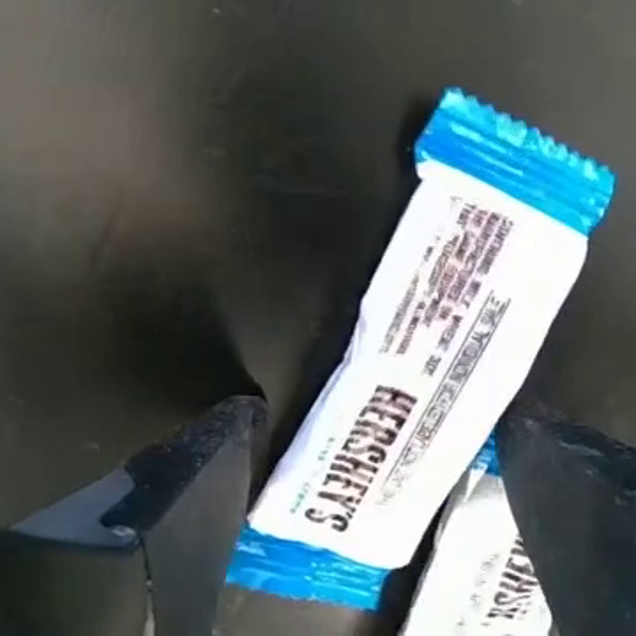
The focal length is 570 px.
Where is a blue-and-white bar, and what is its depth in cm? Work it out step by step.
Pixel: (442, 361)
Endpoints: (321, 600), (533, 128)
Span in the image = √((533 - 321)² + (600 - 128)²) = 517 px
Actual span ≈ 8.9 cm
Depth = focal length · actual span / span in the image = 570 · 8.9 / 517 = 9.8 cm
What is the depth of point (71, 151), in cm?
8.5
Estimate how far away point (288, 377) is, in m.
0.101
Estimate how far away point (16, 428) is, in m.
0.099
